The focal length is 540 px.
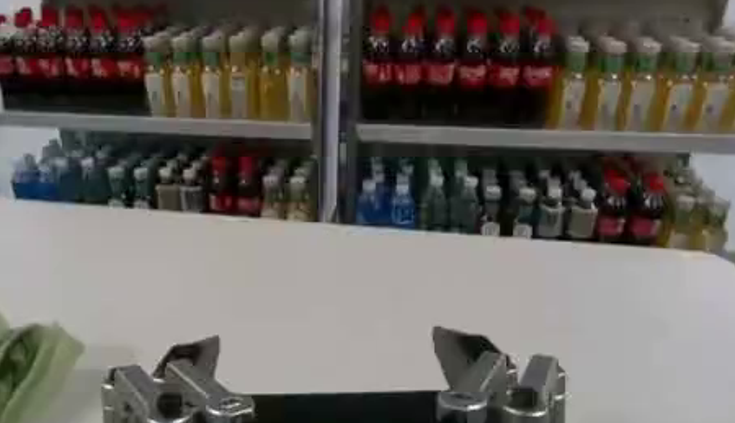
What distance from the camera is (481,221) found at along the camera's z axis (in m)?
1.368

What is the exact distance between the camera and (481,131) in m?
1.272

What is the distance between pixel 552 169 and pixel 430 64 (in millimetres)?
468

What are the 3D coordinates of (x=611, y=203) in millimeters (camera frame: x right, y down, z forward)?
(571, -17, 1329)

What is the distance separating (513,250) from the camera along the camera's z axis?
0.590 meters

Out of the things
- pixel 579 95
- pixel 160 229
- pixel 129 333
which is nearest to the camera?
pixel 129 333

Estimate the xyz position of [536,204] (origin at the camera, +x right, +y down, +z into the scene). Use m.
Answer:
(0.406, -0.014, 1.356)

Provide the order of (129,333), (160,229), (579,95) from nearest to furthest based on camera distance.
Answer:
(129,333)
(160,229)
(579,95)

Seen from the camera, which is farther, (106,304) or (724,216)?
(724,216)

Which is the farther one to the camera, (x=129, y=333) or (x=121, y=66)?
(x=121, y=66)

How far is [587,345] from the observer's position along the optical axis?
44.1 centimetres

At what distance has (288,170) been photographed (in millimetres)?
1460

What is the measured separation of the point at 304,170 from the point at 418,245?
2.931ft

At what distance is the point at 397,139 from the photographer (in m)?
1.307

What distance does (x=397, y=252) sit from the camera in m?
0.572

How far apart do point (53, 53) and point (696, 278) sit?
143.3 centimetres

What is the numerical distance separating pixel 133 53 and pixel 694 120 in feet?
4.322

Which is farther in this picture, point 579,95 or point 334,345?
point 579,95

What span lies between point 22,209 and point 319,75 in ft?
2.275

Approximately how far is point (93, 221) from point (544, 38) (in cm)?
102.1

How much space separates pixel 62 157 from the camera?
1.411 meters

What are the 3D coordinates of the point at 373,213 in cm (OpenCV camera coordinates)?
(1.1, 0.5, 136.5)

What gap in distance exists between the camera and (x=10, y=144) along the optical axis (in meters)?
2.092
